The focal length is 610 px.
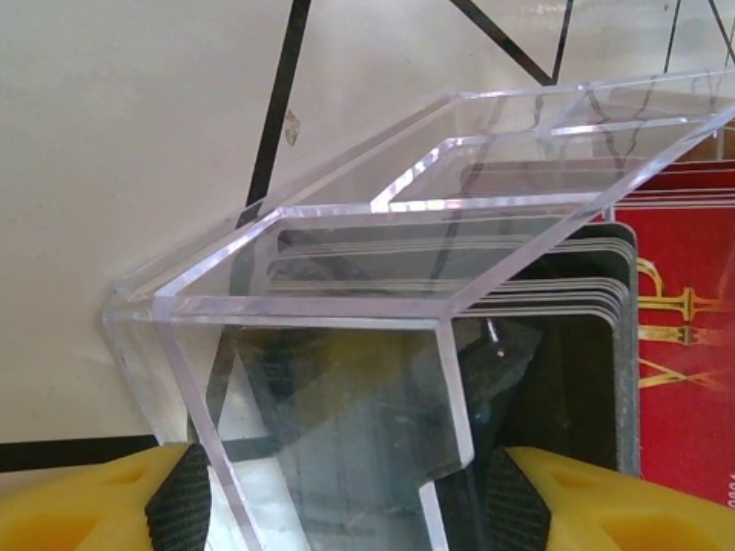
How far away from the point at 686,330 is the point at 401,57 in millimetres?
75

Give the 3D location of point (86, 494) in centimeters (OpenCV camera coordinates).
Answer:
(-3.4, 2.7, 7.3)

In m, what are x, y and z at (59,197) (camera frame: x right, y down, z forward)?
(-0.040, -0.010, 0.077)

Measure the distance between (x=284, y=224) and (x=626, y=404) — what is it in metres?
0.060

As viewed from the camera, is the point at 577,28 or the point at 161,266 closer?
the point at 161,266

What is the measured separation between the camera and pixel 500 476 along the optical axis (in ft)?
0.292

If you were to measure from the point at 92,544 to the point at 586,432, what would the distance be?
0.203 feet

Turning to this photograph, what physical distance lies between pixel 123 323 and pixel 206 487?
0.029 metres

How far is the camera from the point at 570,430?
3.32 inches

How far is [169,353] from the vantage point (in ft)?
0.300

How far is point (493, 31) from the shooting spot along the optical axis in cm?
15.0

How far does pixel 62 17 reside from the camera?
0.073 m

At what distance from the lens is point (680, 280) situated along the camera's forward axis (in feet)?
0.343

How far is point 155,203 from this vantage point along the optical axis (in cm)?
8.8

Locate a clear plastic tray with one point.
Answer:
[359, 263]

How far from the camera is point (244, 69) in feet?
0.314

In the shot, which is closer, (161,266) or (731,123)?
(161,266)

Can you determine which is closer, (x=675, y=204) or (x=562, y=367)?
(x=562, y=367)
